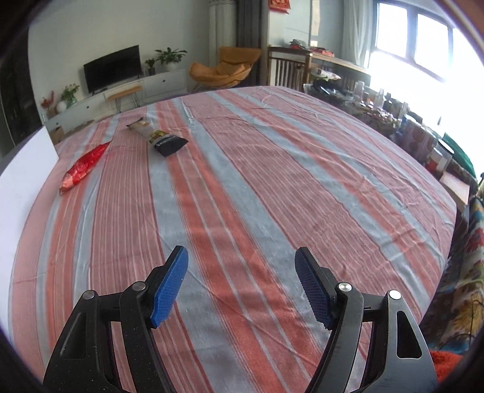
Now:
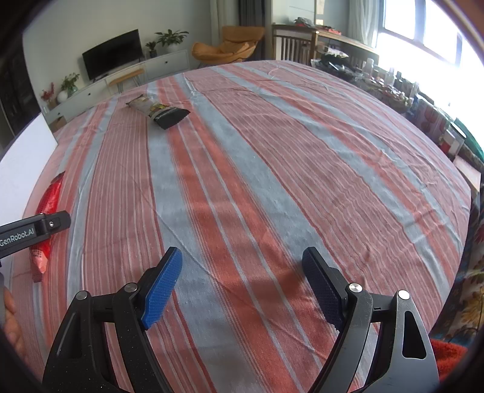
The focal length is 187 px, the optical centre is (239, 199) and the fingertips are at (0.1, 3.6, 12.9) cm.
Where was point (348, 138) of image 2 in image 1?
[332, 167]
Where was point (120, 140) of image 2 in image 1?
[122, 163]
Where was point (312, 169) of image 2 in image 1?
[297, 198]
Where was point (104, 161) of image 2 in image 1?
[107, 182]
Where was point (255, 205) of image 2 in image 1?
[245, 230]
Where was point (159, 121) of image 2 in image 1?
[159, 148]
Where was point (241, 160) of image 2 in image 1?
[233, 190]
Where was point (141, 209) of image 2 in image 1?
[144, 230]
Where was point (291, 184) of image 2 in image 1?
[277, 211]
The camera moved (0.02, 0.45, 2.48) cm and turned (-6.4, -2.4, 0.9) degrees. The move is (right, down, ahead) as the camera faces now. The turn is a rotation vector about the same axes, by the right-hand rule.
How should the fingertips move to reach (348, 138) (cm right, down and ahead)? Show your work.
Match in image 1: (332, 167)
Lens distortion: too large to triangulate
Estimated depth ~ 20.3 cm
Right of the camera ~ 14.2 cm
Down from the camera ~ -7.9 cm
Offset = (right, down, depth) - fingertips = (14.2, -7.9, 20.3) - (0.1, 3.6, 12.9) = (14.1, -11.5, 7.4) cm
If I closed now, would that point be between the fingertips? no
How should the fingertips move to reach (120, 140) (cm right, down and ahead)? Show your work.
Match in image 1: (122, 163)
Lens distortion: too large to triangulate
Estimated depth ~ 22.3 cm
Right of the camera ~ -17.5 cm
Down from the camera ~ -8.7 cm
Offset = (right, down, depth) - fingertips = (-17.5, -8.7, 22.3) - (0.1, 3.6, 12.9) = (-17.6, -12.3, 9.4) cm
If I closed now, would that point be between the fingertips? no
